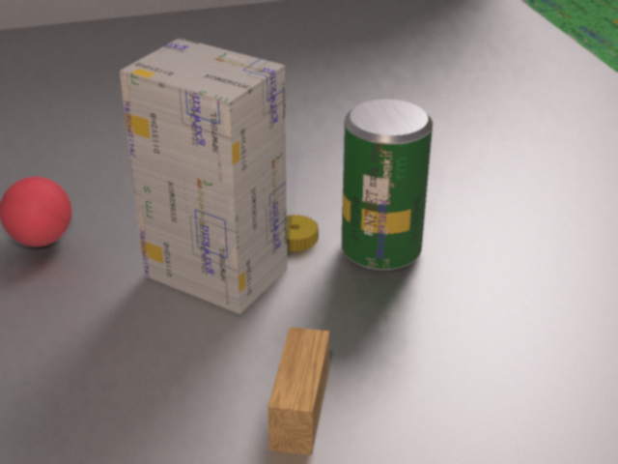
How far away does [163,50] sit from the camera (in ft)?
2.17

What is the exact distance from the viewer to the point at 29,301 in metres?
0.71

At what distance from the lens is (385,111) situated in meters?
0.70

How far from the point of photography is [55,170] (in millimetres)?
870

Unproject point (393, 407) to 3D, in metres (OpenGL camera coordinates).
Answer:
(0.056, -0.116, -0.619)

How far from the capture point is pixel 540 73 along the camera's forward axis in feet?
3.44

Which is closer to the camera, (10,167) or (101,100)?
(10,167)

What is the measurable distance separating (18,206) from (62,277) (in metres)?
0.07

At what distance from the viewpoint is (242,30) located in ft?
3.77

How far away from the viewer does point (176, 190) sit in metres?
0.67

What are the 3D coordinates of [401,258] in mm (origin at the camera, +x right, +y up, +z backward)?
(72, -21, -734)

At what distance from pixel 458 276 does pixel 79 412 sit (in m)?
0.31

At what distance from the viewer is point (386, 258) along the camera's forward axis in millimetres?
731

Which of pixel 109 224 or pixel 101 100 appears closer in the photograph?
pixel 109 224

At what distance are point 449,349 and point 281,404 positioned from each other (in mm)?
154

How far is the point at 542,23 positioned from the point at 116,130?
0.56 meters

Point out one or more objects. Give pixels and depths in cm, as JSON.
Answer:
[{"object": "box", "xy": [209, 170], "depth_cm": 63.8}, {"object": "ball", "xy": [35, 211], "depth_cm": 73.3}]

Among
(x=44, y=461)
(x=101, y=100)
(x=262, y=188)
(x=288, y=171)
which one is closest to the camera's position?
(x=44, y=461)
